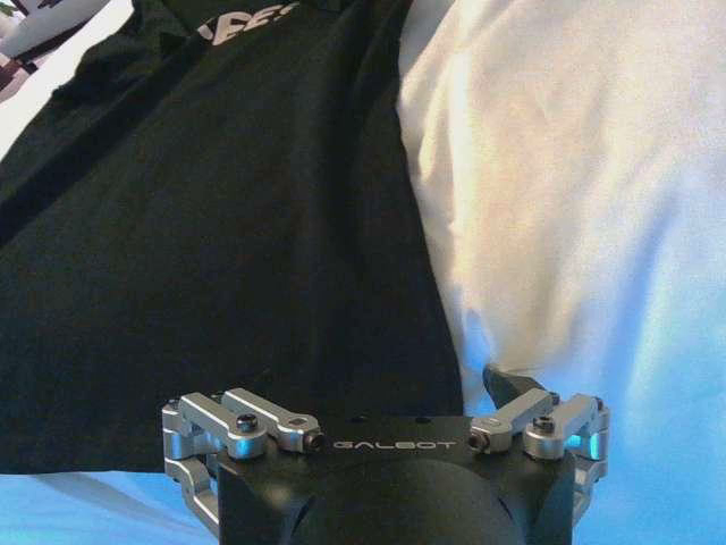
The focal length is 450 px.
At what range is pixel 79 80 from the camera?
503 mm

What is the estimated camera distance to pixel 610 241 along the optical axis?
0.180 metres

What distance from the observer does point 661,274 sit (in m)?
0.168
